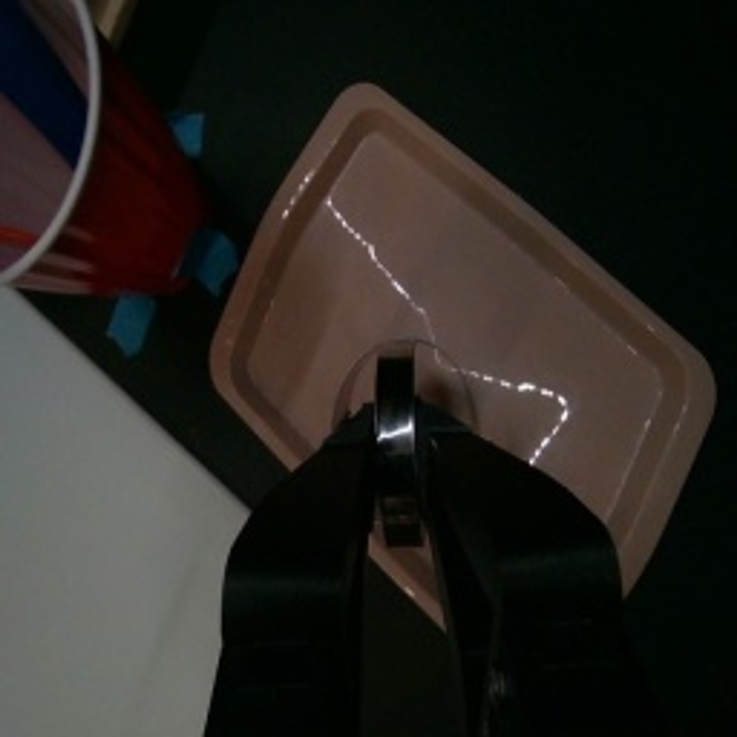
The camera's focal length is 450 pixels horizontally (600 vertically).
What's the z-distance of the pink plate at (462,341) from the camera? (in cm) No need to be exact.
22

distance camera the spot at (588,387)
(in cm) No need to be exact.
21

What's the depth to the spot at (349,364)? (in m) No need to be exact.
0.23

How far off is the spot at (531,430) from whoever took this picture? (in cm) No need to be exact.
21

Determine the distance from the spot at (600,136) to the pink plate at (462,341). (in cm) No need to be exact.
10

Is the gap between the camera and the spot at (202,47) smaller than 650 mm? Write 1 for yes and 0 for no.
1

